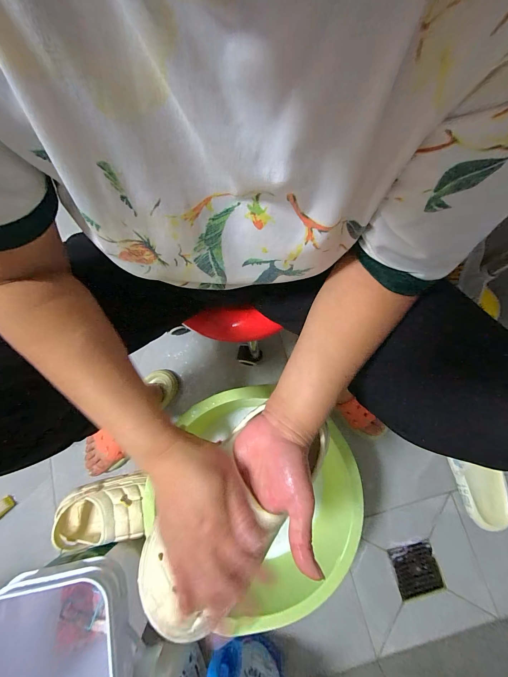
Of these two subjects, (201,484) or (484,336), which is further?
(484,336)

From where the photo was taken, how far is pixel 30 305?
0.240 meters

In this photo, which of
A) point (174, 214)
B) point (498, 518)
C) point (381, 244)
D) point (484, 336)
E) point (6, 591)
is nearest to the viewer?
point (174, 214)

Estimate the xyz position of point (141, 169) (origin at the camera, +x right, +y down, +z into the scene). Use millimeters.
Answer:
(-70, -106, 177)

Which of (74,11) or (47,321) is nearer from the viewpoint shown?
(74,11)

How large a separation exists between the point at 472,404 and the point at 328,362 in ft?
0.545

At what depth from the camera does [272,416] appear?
0.285 m

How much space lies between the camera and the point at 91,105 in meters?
0.143

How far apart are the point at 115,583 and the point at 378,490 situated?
54.4 cm

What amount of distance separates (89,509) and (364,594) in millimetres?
622

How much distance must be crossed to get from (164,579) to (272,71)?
15.53 inches

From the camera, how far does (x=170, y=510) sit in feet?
0.831

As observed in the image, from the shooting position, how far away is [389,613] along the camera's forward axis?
590 mm

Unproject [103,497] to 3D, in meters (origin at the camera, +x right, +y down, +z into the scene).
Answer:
(-0.310, 0.327, 0.582)

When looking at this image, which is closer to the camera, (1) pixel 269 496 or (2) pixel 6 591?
(1) pixel 269 496

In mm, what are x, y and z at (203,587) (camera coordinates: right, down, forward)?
(-43, 213, 241)

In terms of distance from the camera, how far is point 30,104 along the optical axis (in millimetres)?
134

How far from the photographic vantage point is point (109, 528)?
545 mm

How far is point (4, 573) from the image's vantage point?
62.3 centimetres

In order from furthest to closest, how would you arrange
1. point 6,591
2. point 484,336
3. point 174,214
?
point 6,591
point 484,336
point 174,214

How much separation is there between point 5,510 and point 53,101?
33.17 inches

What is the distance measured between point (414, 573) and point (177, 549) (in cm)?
65.2

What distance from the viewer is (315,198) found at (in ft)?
0.646
